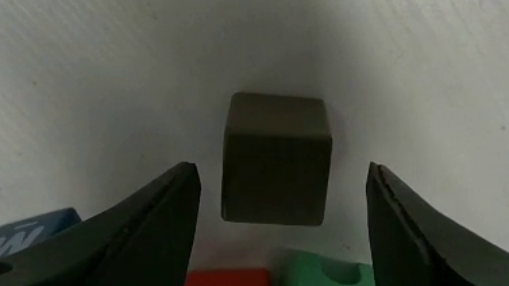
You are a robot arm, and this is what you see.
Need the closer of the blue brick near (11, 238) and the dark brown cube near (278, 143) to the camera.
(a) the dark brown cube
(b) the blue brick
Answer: a
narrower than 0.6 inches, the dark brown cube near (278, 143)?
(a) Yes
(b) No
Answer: b
